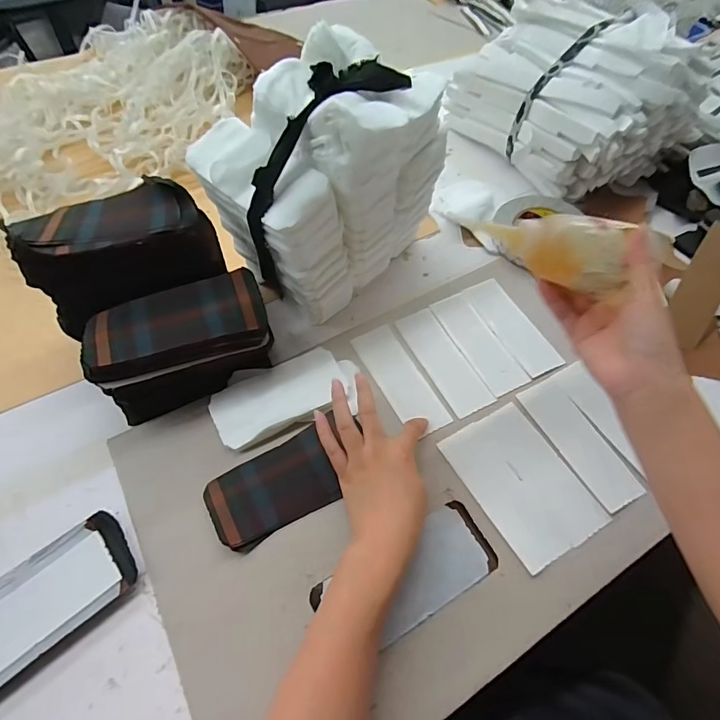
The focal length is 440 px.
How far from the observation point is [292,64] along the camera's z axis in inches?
16.83

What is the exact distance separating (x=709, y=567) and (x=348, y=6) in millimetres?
1304

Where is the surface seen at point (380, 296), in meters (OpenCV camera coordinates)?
(0.028, -0.084, 0.576)

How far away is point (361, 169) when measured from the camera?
1.291ft

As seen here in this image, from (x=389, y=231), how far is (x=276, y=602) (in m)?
0.411

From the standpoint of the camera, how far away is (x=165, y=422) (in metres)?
0.477

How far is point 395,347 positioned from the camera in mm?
529

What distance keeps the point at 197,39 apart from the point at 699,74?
0.764 metres

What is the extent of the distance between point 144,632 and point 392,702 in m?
0.214

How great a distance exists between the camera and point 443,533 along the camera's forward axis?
1.364 feet

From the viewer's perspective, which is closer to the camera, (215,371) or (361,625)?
(361,625)

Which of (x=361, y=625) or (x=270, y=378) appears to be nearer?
(x=361, y=625)

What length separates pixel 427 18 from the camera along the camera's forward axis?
102.7 centimetres

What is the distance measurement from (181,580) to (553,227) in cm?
43.8

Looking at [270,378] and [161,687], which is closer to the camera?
[161,687]

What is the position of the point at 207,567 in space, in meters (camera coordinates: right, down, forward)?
(-0.138, 0.188, 0.395)

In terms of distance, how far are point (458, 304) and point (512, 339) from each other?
8.2cm

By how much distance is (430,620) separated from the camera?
0.379m

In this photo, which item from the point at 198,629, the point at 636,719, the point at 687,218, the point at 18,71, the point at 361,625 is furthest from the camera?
the point at 18,71

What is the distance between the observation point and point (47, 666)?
1.165 ft

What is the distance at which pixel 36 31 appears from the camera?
1664 mm

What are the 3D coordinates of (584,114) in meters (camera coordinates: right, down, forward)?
(0.297, -0.325, 0.577)

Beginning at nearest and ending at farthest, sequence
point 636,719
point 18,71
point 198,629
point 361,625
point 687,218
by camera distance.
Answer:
point 361,625 → point 198,629 → point 636,719 → point 687,218 → point 18,71
